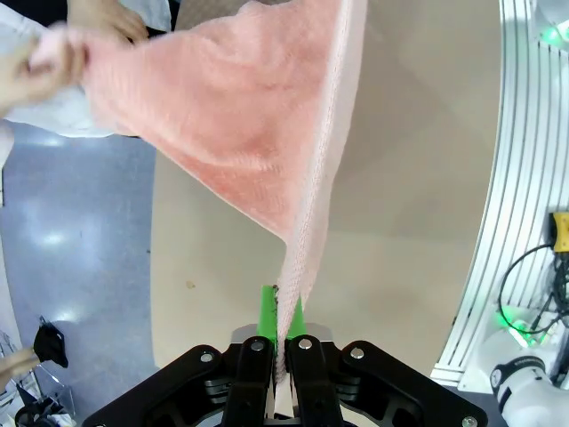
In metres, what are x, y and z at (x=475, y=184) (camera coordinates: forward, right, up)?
(0.447, 0.303, 0.054)

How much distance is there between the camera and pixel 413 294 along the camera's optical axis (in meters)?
0.503

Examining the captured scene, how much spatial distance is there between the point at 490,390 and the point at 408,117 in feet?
2.202

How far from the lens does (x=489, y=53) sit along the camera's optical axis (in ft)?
1.311

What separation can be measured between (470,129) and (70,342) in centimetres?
291.9

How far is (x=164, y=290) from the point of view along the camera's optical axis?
2.092 ft

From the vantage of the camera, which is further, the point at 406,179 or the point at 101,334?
the point at 101,334

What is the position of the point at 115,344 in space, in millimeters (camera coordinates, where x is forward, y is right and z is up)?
(1959, -1195, -894)

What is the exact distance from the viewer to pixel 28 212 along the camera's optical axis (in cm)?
202.0

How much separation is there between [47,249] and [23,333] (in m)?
1.368

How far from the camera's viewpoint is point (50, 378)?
2.418m

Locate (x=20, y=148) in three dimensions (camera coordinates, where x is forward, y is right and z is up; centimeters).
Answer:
(196.0, -215.1, 57.6)

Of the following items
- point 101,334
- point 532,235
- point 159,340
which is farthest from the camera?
point 101,334

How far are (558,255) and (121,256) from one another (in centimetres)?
203.7

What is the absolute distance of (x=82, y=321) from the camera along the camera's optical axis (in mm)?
2028

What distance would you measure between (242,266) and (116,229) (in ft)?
4.943

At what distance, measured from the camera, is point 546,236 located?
0.536m

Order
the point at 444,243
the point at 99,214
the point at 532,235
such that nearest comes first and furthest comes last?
the point at 444,243
the point at 532,235
the point at 99,214

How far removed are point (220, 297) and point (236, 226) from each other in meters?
0.148

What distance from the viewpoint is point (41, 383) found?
253.2 cm

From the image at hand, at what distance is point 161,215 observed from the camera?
0.608 meters

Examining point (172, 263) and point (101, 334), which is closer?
point (172, 263)

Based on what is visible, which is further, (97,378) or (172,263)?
(97,378)
